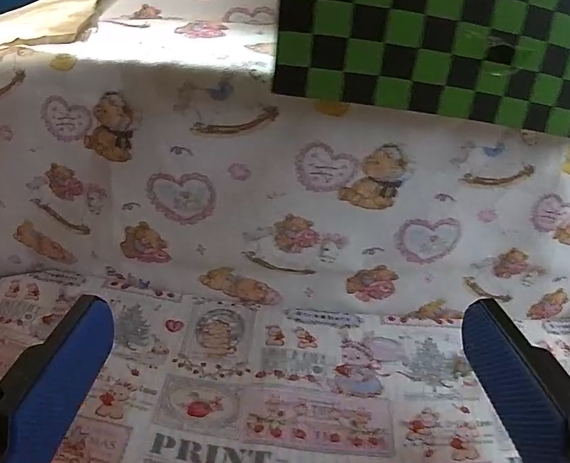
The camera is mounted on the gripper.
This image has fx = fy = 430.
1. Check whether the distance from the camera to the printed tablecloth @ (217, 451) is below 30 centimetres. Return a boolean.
True
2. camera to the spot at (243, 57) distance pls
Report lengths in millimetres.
The camera is 191 millimetres from the spot at (243, 57).
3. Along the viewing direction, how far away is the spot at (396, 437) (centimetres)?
Depth: 19 centimetres.
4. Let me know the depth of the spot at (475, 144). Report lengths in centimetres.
Estimated at 19 centimetres.
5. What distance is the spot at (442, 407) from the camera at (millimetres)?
210 millimetres.
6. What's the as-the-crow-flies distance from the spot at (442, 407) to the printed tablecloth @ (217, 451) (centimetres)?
Just about 12 centimetres.
